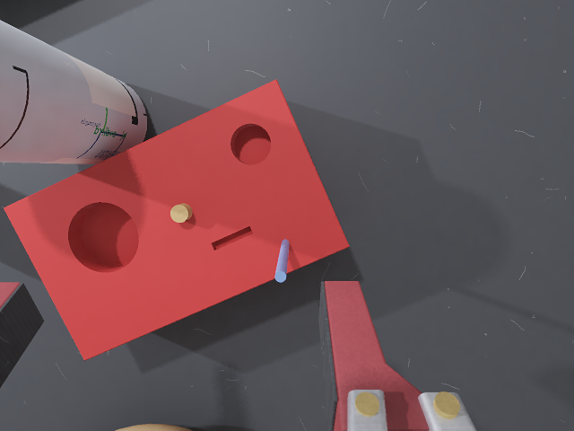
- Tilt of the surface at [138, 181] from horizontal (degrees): 0
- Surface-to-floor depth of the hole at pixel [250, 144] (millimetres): 11
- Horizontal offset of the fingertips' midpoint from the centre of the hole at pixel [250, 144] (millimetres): 50
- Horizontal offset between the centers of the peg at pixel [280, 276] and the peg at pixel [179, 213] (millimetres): 54
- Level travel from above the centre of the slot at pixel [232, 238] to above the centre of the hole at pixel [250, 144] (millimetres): 48
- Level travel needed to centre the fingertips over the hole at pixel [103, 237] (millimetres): 65
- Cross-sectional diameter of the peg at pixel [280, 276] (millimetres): 4
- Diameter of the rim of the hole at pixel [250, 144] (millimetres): 20
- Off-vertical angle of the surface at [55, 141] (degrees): 0
